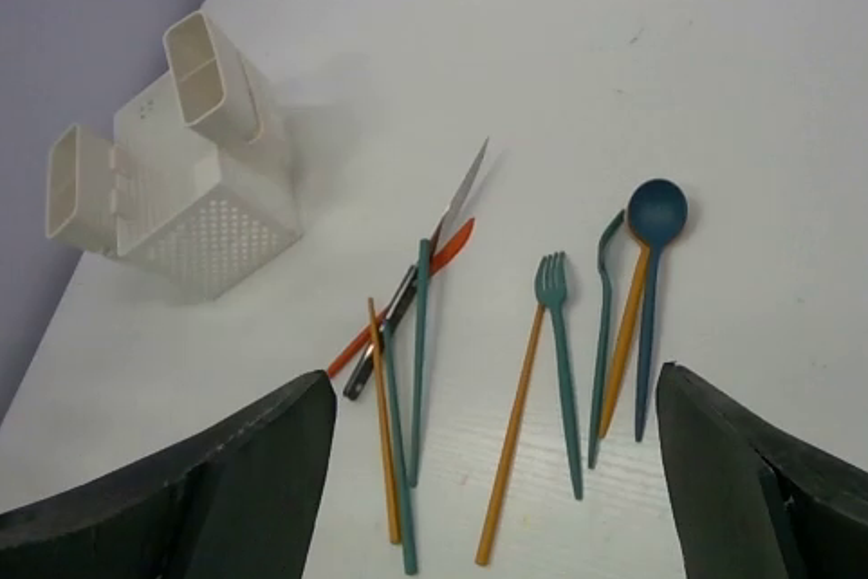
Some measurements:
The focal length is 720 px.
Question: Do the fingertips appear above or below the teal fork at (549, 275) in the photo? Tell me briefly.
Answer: The fingertips appear below the teal fork at (549, 275) in the photo.

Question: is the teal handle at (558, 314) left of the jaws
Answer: No

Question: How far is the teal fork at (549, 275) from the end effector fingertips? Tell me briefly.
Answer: Roughly 0.357 m.

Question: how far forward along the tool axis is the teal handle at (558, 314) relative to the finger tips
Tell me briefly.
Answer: 0.221 m in the pointing direction.

